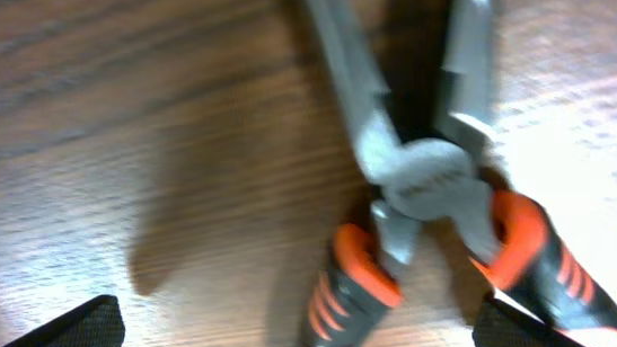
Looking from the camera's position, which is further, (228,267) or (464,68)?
(228,267)

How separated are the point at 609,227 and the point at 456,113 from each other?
0.053 metres

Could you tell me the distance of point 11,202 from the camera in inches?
3.52

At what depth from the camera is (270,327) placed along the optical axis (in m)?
0.104

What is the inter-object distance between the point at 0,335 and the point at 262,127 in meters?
0.112

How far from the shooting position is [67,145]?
3.23 inches

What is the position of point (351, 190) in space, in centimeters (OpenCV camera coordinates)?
(1.0, 0.4, 8.4)

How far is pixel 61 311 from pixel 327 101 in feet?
0.329

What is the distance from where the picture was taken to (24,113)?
0.079 m

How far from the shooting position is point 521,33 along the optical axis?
6.9 cm

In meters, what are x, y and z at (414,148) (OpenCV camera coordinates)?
(0.019, -0.004, 0.066)

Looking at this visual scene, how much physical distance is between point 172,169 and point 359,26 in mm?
51

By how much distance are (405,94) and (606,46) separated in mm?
37

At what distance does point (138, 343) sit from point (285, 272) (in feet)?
0.183

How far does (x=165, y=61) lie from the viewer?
73 millimetres

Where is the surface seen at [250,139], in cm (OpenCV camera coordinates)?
(-1.3, -0.7, 8.0)

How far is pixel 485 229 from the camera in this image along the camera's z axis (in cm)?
7.4

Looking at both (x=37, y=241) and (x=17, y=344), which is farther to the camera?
(x=37, y=241)

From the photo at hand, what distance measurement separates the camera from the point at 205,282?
0.320ft

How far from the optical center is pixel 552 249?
0.237 ft
